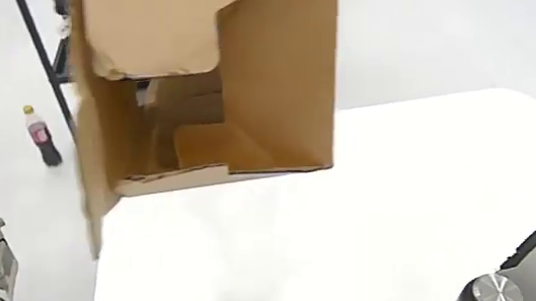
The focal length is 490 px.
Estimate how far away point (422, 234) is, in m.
0.515
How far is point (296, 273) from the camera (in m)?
0.501
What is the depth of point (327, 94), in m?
0.174
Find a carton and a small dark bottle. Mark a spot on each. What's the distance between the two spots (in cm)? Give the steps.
Carton: at (257, 32), depth: about 16.5 cm
Small dark bottle: at (45, 139), depth: about 166.4 cm
Gap across the image: about 68.6 cm
Depth gap = 166.4 - 16.5 = 149.9 cm
Total distance = sqrt(gap across the image^2 + depth gap^2) = sqrt(68.6^2 + 149.9^2) = 164.9 cm
